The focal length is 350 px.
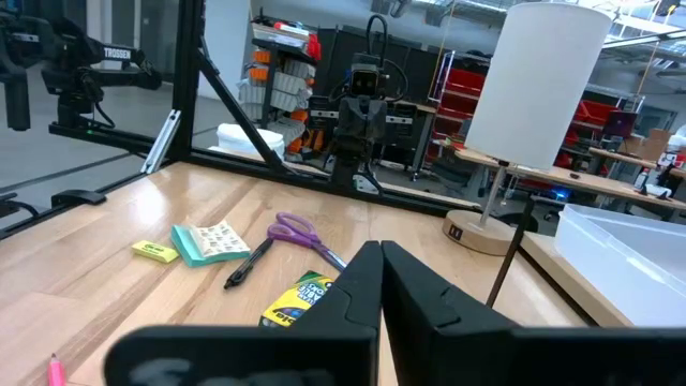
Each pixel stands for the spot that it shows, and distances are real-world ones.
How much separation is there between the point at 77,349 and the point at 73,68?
0.641 meters

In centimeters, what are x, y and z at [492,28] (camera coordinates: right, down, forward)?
(200.9, -226.0, 466.0)

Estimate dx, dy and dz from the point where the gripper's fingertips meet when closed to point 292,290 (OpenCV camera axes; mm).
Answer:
(-64, 79, 247)

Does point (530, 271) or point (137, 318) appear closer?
point (137, 318)

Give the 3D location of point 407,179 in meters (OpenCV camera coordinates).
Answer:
(0.808, -0.199, 4.413)

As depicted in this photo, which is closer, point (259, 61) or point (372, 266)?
point (372, 266)

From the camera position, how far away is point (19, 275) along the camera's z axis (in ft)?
1.082

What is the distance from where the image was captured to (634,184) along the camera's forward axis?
112.52 inches

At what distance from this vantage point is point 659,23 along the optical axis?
4248 mm

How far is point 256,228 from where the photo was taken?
1.737ft

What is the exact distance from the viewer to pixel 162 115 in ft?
14.122

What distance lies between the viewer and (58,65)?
2.213 ft

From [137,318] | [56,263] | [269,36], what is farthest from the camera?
[269,36]

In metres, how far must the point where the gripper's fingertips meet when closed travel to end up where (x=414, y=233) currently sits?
0.558

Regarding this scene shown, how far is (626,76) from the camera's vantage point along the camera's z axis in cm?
456.2

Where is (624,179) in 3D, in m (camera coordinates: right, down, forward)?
(2.726, -0.152, 3.336)

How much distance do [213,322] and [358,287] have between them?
30.3 cm

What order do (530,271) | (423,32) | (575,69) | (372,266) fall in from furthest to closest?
(423,32), (530,271), (575,69), (372,266)

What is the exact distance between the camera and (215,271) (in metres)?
0.403

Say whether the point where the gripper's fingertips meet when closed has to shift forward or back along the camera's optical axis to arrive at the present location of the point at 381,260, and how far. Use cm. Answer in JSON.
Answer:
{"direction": "back", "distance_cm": 2.0}

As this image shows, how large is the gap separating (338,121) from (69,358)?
1.483ft

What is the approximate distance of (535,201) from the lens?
1.019ft

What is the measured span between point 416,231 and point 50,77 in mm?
785

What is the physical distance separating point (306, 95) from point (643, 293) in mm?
2824

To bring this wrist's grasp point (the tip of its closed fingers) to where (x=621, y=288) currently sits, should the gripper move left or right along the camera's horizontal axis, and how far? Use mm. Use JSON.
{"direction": "right", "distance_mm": 152}

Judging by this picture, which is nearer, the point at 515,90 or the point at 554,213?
the point at 515,90

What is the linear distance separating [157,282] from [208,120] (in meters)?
4.914
